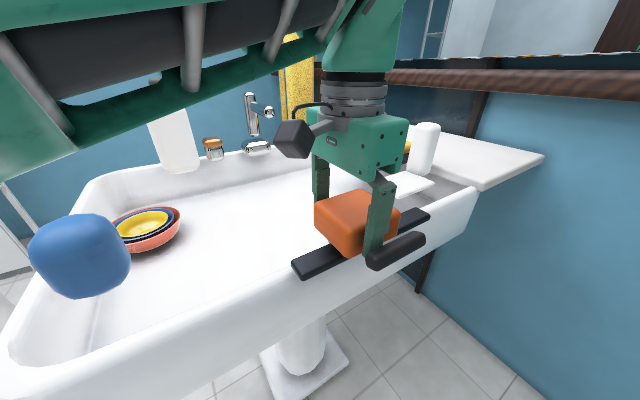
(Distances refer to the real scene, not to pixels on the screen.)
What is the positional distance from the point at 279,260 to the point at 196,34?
1.482 feet

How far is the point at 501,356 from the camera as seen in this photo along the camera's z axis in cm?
98.6

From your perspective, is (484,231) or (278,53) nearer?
(278,53)

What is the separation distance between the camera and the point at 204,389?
900mm

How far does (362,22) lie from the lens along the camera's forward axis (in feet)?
0.56

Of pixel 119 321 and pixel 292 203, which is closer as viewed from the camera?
pixel 119 321

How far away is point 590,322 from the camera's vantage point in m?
0.71

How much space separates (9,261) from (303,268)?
2.09 m

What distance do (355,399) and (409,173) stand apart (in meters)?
0.89

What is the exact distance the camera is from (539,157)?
2.179ft

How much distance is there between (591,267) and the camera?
67.6 cm

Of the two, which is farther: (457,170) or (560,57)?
(560,57)

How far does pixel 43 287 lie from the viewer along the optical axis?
0.962 ft

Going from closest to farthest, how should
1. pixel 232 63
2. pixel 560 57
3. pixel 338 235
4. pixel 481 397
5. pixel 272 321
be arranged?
1. pixel 232 63
2. pixel 338 235
3. pixel 272 321
4. pixel 560 57
5. pixel 481 397

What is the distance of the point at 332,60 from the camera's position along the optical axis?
0.18 m

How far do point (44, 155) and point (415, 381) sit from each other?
1234mm

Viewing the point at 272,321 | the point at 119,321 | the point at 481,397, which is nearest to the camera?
the point at 272,321

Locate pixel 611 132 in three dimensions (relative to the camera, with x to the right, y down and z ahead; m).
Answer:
(0.743, -0.172, 0.580)

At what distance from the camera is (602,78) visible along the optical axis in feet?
1.70

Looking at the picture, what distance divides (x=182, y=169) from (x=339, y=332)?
3.231 feet

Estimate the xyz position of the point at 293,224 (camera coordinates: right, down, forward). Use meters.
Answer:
(-0.070, 0.065, 0.604)

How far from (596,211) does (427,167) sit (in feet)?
1.72

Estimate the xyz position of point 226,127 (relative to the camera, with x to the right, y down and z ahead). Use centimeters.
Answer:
(-85.9, -66.6, 209.2)
